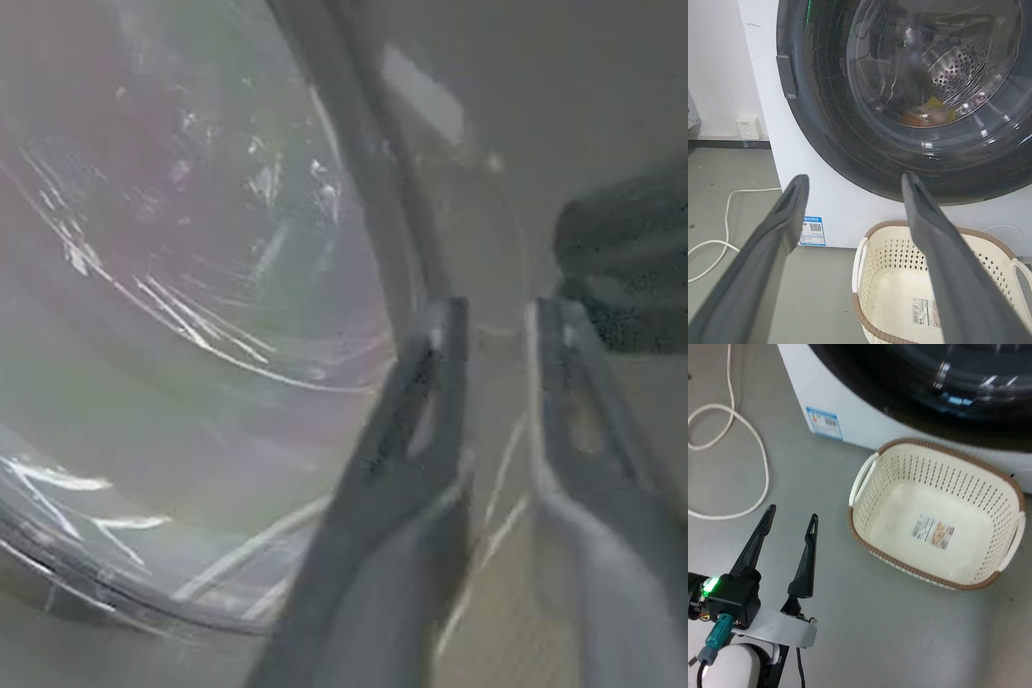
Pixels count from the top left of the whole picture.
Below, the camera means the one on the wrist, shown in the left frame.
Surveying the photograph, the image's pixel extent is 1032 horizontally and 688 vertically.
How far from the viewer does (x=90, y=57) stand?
0.865ft

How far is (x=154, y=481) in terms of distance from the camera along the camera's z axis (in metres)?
0.34

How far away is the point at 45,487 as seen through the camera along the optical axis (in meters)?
0.35

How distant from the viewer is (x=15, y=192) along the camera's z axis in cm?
31.2

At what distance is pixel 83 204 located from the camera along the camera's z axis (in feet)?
0.99

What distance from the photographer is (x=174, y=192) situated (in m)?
0.28

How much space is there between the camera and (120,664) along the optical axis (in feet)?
1.06
